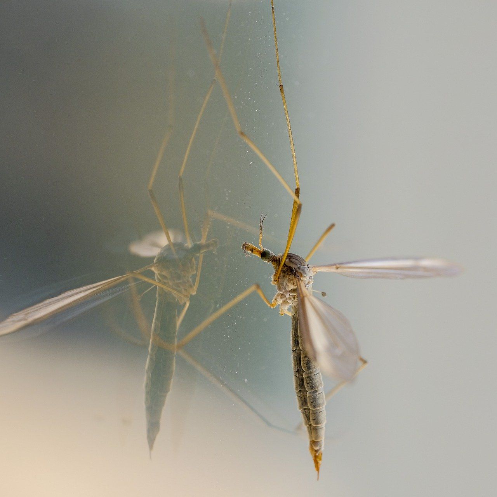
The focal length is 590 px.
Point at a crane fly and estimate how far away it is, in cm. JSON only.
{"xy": [298, 299], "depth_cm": 5.3}
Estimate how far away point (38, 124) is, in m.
0.041
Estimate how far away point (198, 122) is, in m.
0.045
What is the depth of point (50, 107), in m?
0.040
